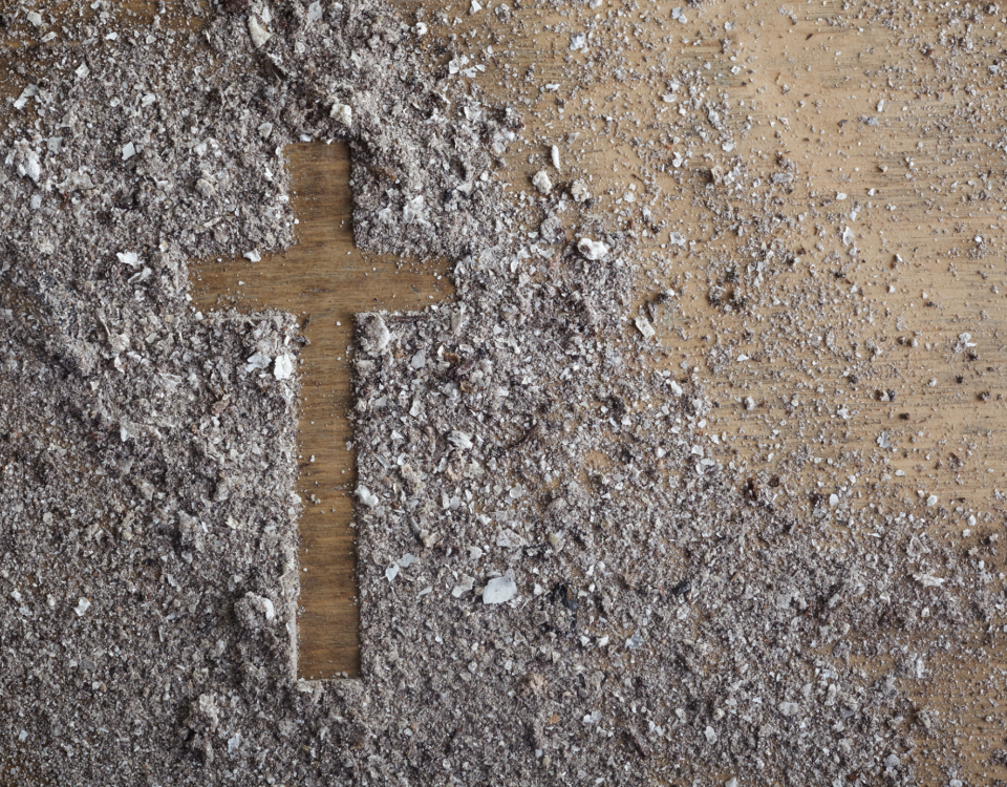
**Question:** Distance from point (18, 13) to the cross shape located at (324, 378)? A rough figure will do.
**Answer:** distance from the cross shape located at (324, 378) to point (18, 13) is roughly 0.09 metres

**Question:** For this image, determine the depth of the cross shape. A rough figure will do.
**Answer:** The camera sees the cross shape at a depth of 0.17 metres.

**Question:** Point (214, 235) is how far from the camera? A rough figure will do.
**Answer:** From where the picture was taken, point (214, 235) is about 0.17 metres away.

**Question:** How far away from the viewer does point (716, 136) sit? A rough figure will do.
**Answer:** The camera's distance to point (716, 136) comes out to 0.17 metres.

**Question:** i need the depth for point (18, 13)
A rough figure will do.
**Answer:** The camera is separated from point (18, 13) by 0.17 metres.

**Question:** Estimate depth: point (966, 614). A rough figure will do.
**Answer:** The depth at point (966, 614) is 0.17 metres.

